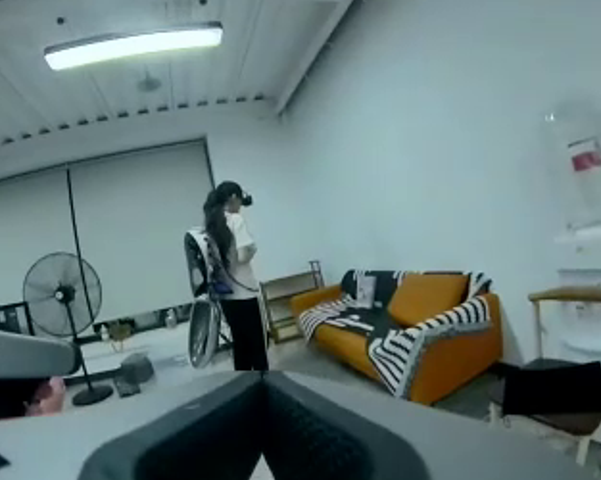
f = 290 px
If I'm looking through this camera, how far away is point [173, 231] (m)?
Point [173, 231] sits about 3.22 m away.

Taking 2.3 m as the threshold, is point [521, 361] beyond it from the camera?
No

Between point [459, 279] and point [225, 66], which is nearer the lens?
Point [459, 279] is in front.

what's the gap in depth from point [404, 25] to point [150, 277]
(in m)
1.49 m more distance.

Say the depth of point [66, 304]. (in m)
Around 2.16 m.

So how far is point [225, 66] from point [521, 361] (m)?
About 3.34 m apart.

